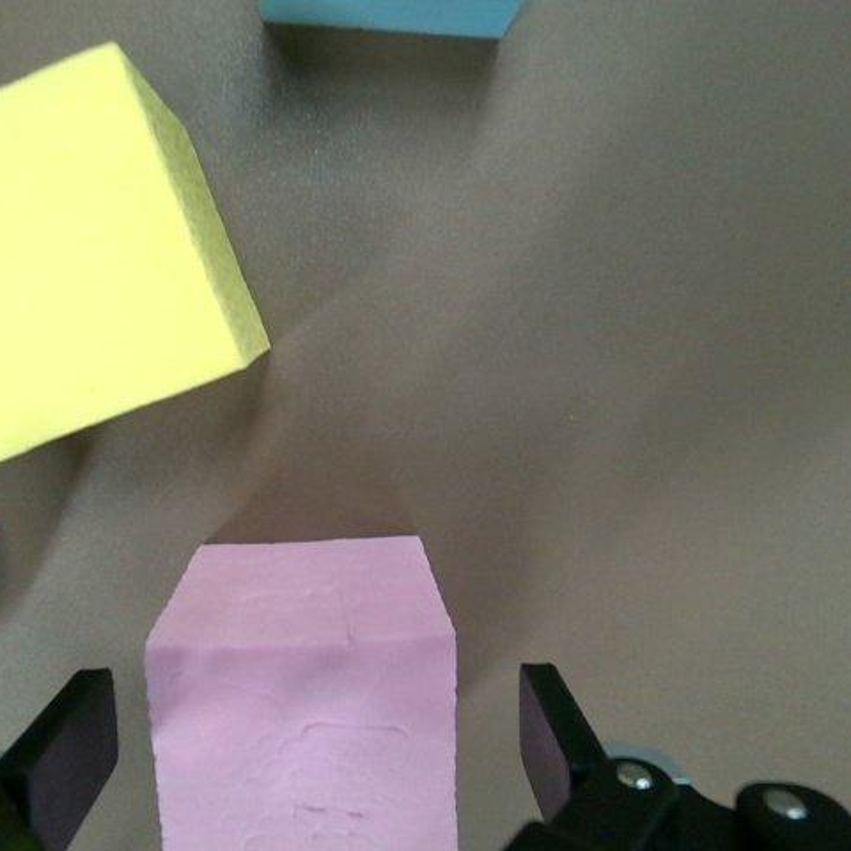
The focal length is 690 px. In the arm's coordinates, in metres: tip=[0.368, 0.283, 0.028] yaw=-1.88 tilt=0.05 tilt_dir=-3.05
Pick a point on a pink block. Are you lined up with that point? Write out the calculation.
Pink block: at (302, 656)
Going straight down, the gripper lands at: (318, 677)
Gap right in the picture ≈ -0.001 m
Gap up in the picture ≈ 0.021 m
Picture right, in the arm's axes = (cos(yaw), sin(yaw)) = (cos(-1.88), sin(-1.88)) = (-0.304, -0.953)
Picture up, in the arm's axes = (-sin(yaw), cos(yaw)) = (0.953, -0.304)
Move = gap right · picture right + gap up · picture up = -0.001 · (-0.304, -0.953) + 0.021 · (0.953, -0.304) = (0.020, -0.005) m
New position = tip + move = (0.368, 0.283) + (0.020, -0.005) = (0.388, 0.278) m
Length of the move = √(0.020² + (-0.005)²) = 0.021 m
Lined up (within 0.02 m)? 0.021 ≥ 0.02, so no
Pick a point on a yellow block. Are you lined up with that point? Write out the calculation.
Yellow block: at (27, 243)
Going straight down, the gripper lands at: (318, 677)
Gap right in the picture ≈ -0.048 m
Gap up in the picture ≈ 0.098 m
Picture right, in the arm's axes = (cos(yaw), sin(yaw)) = (cos(-1.88), sin(-1.88)) = (-0.304, -0.953)
Picture up, in the arm's axes = (-sin(yaw), cos(yaw)) = (0.953, -0.304)
Move = gap right · picture right + gap up · picture up = -0.048 · (-0.304, -0.953) + 0.098 · (0.953, -0.304) = (0.108, 0.016) m
New position = tip + move = (0.368, 0.283) + (0.108, 0.016) = (0.476, 0.299) m
Length of the move = √(0.108² + 0.016²) = 0.109 m
Lined up (within 0.02 m)? 0.109 ≥ 0.02, so no
